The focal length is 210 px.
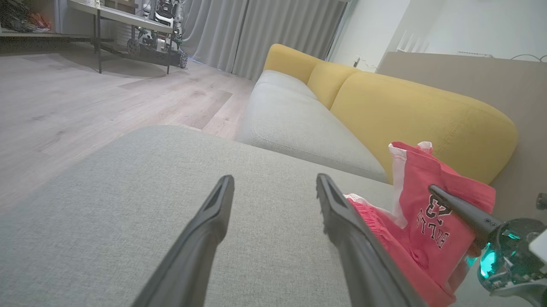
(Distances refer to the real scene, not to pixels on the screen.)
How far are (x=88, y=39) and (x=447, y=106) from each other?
3.081 meters

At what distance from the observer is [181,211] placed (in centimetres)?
26.9

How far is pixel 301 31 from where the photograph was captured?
10.902 feet

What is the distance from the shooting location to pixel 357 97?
131.9cm

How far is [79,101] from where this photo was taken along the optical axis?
1146 mm

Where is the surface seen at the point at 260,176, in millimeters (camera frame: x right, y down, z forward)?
(-24, 27, 390)

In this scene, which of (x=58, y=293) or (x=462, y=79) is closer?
(x=58, y=293)

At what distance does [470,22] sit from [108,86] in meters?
2.514

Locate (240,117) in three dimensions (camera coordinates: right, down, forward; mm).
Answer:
(-283, -395, 1810)

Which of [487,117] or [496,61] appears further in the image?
[496,61]

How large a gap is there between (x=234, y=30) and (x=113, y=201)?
376.6 cm

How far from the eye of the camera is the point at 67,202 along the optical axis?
0.787 ft

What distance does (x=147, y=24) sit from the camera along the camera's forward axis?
169.4cm

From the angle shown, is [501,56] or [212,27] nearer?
[501,56]

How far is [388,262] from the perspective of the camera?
0.198 ft

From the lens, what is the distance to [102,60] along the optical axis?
1901 millimetres

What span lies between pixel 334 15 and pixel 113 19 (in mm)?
3017

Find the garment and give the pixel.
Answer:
[427, 212]
